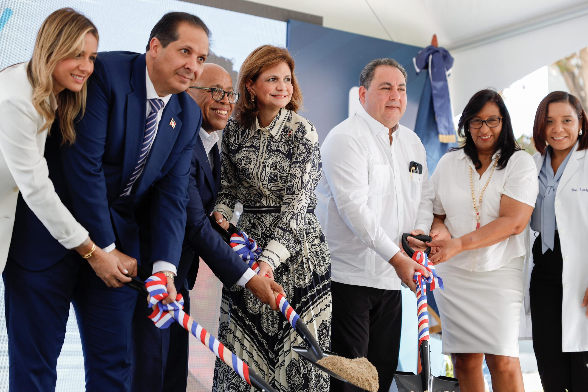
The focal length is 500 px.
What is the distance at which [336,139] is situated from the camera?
103 inches

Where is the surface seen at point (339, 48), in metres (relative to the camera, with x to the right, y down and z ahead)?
(0.36, -1.19, 4.02)

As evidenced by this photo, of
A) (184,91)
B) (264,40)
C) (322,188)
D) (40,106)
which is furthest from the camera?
(264,40)

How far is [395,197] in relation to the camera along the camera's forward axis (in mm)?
2676

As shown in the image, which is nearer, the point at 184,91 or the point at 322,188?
the point at 184,91

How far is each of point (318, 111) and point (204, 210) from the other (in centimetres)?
195

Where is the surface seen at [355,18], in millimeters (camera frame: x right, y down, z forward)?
(526, -1513, 4273)

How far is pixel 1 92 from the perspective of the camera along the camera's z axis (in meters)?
1.56

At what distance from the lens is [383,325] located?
2602 mm

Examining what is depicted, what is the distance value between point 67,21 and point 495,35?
3.47 meters

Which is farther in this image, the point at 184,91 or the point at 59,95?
the point at 184,91

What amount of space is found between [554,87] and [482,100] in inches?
62.4

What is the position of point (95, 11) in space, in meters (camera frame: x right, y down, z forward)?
(-1.27, -1.18, 3.21)

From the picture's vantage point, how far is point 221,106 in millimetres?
2377

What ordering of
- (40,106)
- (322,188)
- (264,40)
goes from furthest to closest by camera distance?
(264,40)
(322,188)
(40,106)

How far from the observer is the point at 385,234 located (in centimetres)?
249

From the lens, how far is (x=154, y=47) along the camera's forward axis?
74.1 inches

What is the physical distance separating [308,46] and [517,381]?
2694mm

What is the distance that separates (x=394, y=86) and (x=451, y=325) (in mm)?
1408

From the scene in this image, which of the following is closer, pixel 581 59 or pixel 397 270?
pixel 397 270

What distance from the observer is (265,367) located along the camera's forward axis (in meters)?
2.24

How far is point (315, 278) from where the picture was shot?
2303 millimetres

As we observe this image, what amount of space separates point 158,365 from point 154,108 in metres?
1.05
